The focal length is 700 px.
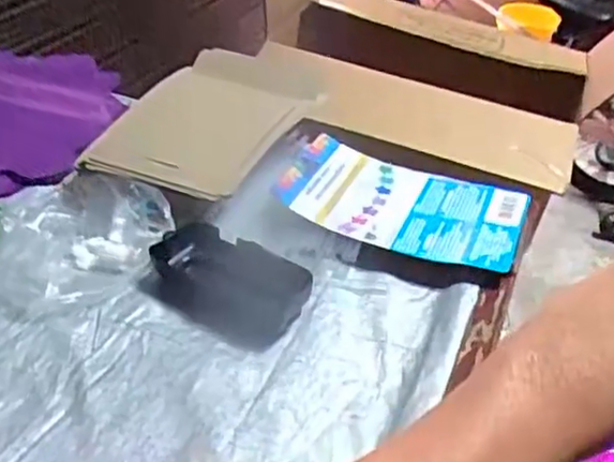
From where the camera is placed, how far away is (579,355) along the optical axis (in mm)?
330

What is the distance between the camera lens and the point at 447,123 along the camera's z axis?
1.05 meters

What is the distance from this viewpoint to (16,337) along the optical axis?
444mm

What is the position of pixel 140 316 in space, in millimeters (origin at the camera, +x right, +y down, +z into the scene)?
(-108, 56, 463)

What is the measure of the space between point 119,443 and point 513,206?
0.33m

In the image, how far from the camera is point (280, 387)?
16.42 inches

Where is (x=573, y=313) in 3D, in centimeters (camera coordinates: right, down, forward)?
(13.3, 4.1, 34.5)

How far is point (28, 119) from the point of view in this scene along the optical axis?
2.160ft

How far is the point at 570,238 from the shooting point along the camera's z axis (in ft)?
6.04

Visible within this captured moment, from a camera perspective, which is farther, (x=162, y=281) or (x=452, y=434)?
(x=162, y=281)

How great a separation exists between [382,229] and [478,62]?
90.1 centimetres

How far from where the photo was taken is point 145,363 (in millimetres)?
431

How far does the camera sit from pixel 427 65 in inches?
54.18

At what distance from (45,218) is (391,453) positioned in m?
0.32

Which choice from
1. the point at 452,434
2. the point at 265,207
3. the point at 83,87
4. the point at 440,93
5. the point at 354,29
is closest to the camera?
the point at 452,434

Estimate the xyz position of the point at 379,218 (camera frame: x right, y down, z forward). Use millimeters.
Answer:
(55, -10, 529)

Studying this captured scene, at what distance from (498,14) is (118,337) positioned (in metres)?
1.97

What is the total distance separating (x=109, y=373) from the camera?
42.4 centimetres

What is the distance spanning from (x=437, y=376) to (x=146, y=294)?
0.20 meters

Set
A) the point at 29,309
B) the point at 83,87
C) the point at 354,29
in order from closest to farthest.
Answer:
the point at 29,309, the point at 83,87, the point at 354,29

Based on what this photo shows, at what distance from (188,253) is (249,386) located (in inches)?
4.73

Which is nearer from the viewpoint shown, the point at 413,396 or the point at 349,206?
the point at 413,396

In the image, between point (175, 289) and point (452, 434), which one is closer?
point (452, 434)
